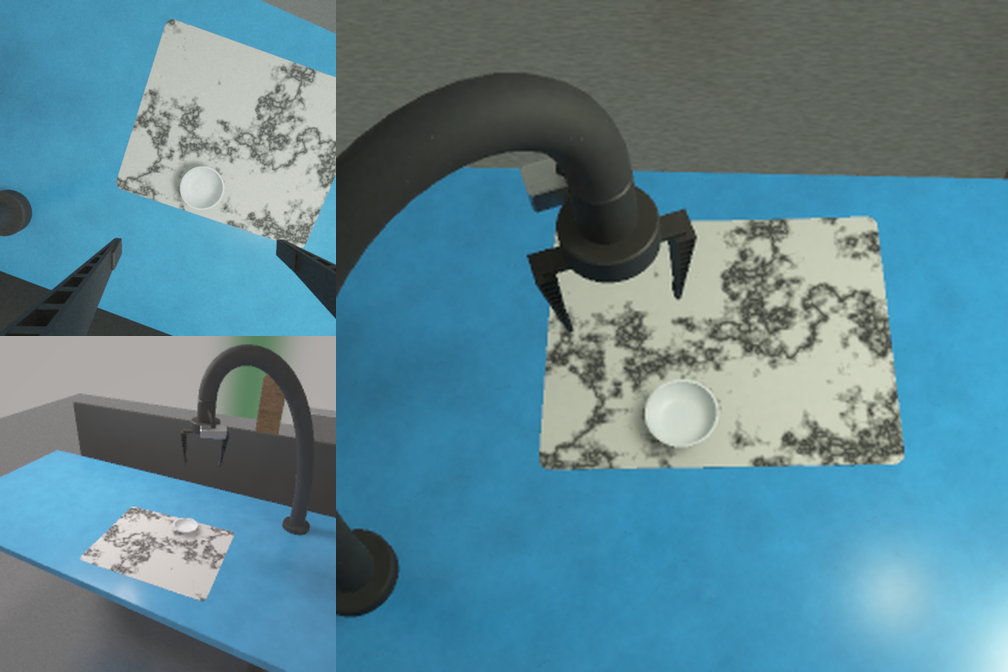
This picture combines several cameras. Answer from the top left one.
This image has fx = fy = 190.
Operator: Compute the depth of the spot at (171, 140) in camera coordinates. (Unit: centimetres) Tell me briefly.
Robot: That's 36.5 cm.
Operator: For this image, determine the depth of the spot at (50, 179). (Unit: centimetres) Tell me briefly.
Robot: About 37.5 cm.
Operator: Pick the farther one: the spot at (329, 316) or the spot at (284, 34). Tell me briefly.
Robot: The spot at (329, 316) is further away.
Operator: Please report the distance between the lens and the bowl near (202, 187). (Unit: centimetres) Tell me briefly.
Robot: 37.0 cm, roughly.
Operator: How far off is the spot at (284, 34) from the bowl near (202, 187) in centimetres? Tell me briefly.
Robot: Looks like 32.3 cm.
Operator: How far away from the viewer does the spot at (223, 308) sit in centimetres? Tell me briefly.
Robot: The camera is 40.1 cm from the spot at (223, 308).
